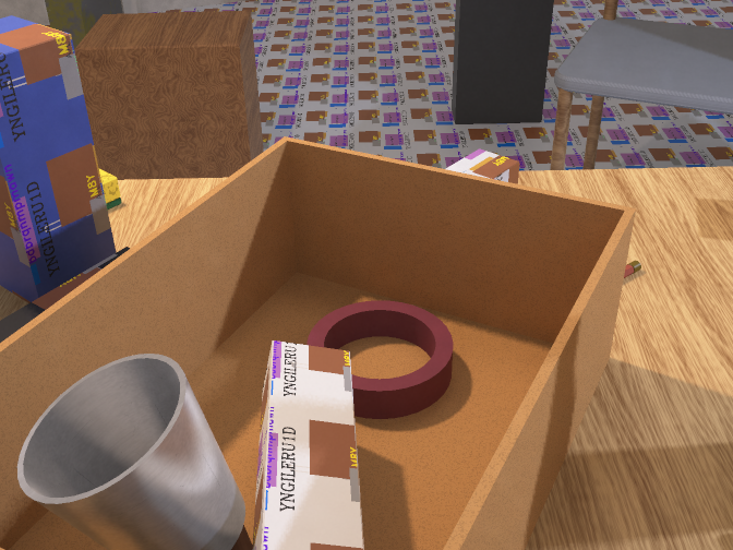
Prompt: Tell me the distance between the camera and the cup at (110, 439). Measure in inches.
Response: 16.8

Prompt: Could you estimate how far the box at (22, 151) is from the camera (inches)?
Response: 24.0

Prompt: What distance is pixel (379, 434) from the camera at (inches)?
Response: 21.6

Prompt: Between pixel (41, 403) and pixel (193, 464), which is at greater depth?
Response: pixel (41, 403)

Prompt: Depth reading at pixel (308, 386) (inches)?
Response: 18.9

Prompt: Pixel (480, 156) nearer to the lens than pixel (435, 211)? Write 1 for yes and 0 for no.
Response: 0

